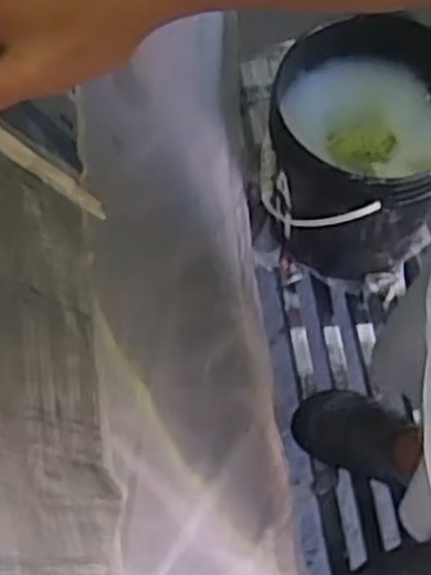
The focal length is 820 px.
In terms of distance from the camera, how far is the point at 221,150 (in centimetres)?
116.5

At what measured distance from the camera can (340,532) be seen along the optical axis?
131.8 centimetres

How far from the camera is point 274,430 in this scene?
3.329 feet

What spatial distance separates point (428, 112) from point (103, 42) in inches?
39.49

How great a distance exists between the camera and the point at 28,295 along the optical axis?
611 millimetres

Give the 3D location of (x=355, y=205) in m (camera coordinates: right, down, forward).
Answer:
(0.201, -0.119, 1.190)

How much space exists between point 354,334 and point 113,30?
1.10 metres

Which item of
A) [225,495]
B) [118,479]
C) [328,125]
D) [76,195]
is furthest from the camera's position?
[328,125]

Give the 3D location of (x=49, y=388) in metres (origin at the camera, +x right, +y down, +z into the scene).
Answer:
(-0.120, 0.072, 0.601)

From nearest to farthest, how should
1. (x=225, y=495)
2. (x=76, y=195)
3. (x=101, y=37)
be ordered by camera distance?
1. (x=101, y=37)
2. (x=76, y=195)
3. (x=225, y=495)

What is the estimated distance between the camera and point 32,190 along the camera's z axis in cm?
65.4

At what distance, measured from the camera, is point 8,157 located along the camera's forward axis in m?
0.64

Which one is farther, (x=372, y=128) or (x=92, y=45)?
(x=372, y=128)

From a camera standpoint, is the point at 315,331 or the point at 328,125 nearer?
the point at 328,125

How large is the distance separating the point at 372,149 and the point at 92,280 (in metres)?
0.72

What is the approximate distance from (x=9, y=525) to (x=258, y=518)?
430mm

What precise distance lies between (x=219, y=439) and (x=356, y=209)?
0.47 meters

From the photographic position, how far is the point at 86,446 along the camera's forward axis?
623mm

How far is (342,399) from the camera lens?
54.12 inches

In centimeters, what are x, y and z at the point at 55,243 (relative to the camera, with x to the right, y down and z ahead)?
(-12.9, -3.5, 66.3)

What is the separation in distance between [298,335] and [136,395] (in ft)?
2.51

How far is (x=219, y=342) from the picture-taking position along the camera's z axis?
3.146 ft

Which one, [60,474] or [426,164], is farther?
[426,164]
